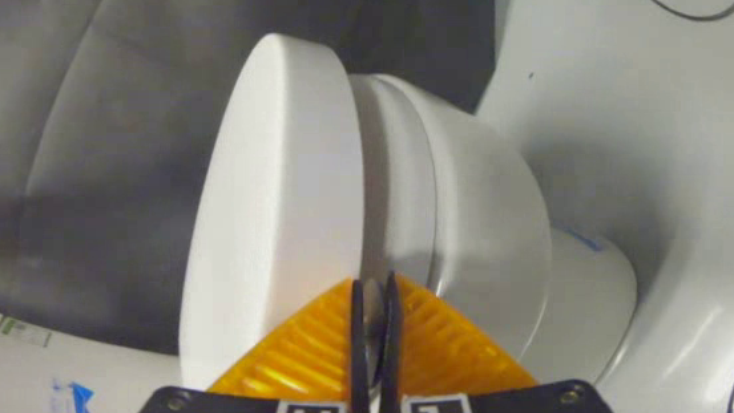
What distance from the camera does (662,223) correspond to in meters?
0.487

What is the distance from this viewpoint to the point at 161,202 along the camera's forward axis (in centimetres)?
66.5

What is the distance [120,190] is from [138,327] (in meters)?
0.340

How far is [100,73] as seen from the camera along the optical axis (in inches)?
21.10

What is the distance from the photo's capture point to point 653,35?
0.517 metres

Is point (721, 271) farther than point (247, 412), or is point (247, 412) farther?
point (721, 271)

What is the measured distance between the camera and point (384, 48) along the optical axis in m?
0.691

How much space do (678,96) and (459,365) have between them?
60.1 cm

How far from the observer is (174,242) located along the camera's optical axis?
70.7 cm

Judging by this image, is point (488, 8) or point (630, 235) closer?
point (630, 235)

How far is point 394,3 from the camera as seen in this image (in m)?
0.663

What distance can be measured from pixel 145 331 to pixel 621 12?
110.9cm

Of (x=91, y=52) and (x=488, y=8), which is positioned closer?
(x=91, y=52)

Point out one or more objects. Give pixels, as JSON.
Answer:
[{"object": "bowl", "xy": [488, 207]}, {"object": "toilet lid", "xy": [275, 207]}]

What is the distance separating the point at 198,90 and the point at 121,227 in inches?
11.87

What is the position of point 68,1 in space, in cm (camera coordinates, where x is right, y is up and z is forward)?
(-45.3, 31.7, 46.6)

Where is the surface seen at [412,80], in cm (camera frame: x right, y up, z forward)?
(8.2, 25.5, 73.9)

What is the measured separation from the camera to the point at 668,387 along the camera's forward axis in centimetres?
41.8
